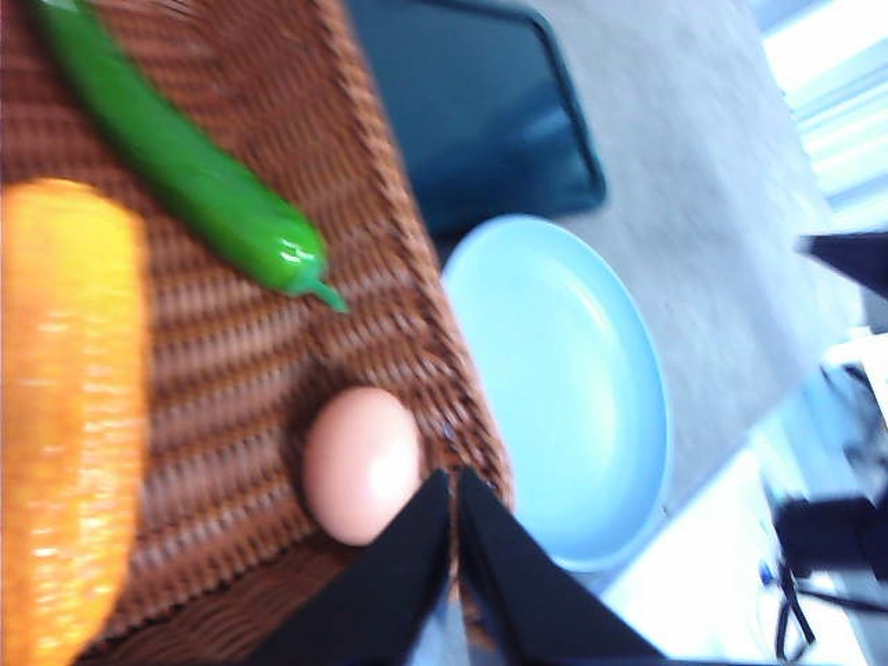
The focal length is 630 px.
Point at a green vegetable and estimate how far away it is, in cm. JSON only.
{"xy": [201, 183], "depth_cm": 23.1}
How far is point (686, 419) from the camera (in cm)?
48.6
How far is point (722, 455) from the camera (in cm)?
50.7
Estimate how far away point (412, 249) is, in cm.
25.8
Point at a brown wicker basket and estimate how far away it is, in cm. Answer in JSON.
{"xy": [269, 75], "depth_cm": 27.5}
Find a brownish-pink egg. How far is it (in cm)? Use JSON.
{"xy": [362, 461], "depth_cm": 22.9}
